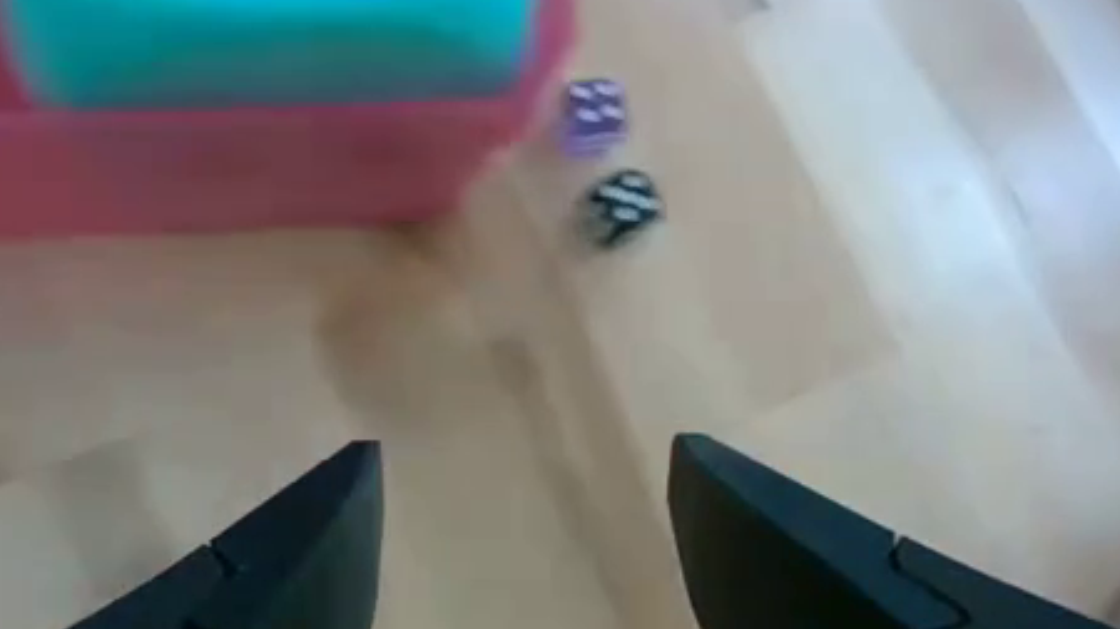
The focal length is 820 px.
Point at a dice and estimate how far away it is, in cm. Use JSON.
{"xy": [623, 210], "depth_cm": 18.9}
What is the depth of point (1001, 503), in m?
0.195
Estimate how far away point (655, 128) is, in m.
0.206
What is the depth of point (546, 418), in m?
0.185
